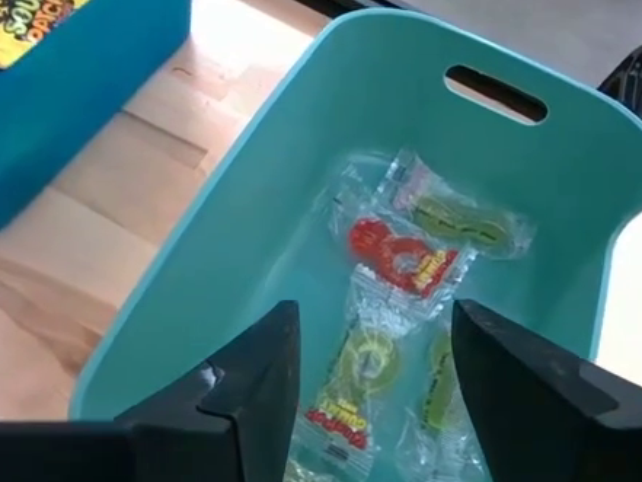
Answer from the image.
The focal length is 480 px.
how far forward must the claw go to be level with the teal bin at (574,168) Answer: Approximately 0.111m.
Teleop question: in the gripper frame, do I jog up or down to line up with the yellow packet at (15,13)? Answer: Up.
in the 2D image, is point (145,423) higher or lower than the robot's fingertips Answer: Lower.
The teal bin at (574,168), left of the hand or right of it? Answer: Right.
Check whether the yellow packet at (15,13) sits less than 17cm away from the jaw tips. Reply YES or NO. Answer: NO.
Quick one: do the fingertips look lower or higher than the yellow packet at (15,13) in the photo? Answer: Lower.
